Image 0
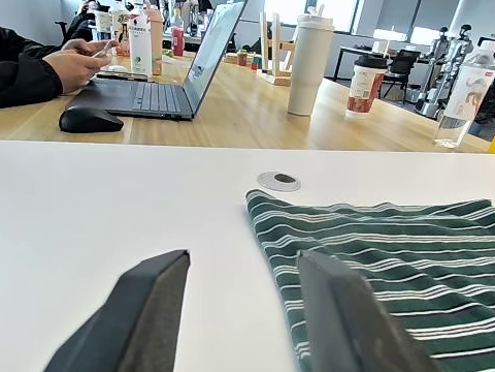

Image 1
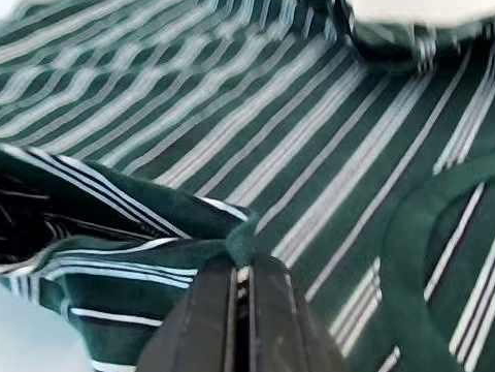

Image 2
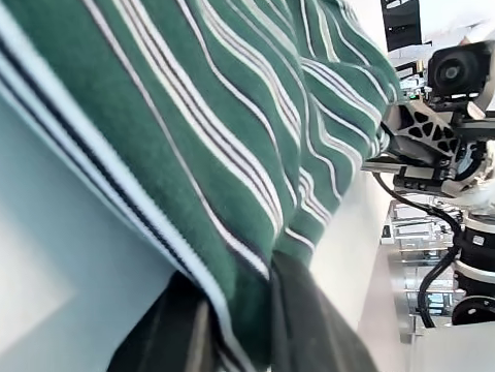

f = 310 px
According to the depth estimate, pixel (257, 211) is 0.089 m from the camera.
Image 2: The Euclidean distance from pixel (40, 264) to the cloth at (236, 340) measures 0.046 m.
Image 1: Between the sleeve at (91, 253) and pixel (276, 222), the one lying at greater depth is pixel (276, 222).
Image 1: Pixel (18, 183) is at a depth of 0.098 m.
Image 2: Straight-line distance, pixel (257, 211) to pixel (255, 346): 0.036 m.
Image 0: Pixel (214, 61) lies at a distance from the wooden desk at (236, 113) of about 0.114 m.
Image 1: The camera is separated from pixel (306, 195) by 0.150 m.
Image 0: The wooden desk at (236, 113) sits 0.697 m from the camera.
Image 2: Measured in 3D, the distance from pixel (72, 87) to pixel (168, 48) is 0.038 m.
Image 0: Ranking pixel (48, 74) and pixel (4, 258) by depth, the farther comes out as pixel (48, 74).
